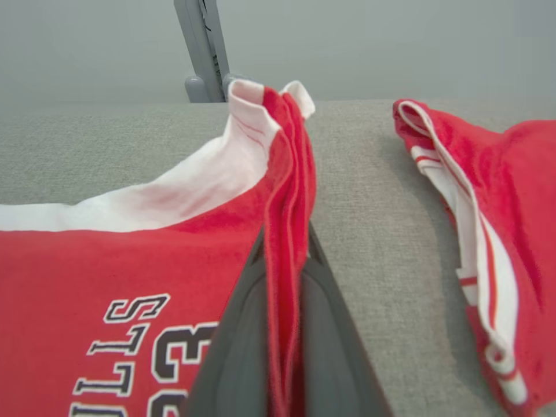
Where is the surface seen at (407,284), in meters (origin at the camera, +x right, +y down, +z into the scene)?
(0.066, 0.038, 0.142)

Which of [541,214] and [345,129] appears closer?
[541,214]

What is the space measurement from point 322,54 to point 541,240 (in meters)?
0.449

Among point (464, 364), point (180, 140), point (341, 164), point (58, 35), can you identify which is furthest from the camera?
point (58, 35)

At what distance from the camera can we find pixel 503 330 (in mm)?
103

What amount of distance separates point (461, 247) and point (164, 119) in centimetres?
24.0

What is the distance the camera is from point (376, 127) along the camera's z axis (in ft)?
0.743

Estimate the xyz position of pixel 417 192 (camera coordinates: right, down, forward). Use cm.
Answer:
(9.0, -1.0, 17.8)

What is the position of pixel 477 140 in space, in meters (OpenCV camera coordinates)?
(0.116, -0.040, 0.158)

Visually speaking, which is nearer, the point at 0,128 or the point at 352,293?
the point at 352,293

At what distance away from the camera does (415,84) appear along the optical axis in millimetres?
500

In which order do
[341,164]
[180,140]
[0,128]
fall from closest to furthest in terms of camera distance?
[341,164]
[180,140]
[0,128]

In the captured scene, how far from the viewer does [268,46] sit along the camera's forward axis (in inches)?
18.58

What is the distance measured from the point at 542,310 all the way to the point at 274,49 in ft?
1.623

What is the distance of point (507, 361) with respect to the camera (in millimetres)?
95

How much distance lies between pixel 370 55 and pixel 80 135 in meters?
0.440

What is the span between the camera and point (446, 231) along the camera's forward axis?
0.523 ft

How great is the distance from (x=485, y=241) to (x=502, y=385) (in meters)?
0.056

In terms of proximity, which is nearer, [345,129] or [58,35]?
[345,129]

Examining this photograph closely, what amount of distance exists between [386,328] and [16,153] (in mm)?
293

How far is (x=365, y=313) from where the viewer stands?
0.439ft

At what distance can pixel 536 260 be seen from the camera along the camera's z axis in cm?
11.9

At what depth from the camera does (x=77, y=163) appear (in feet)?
0.694
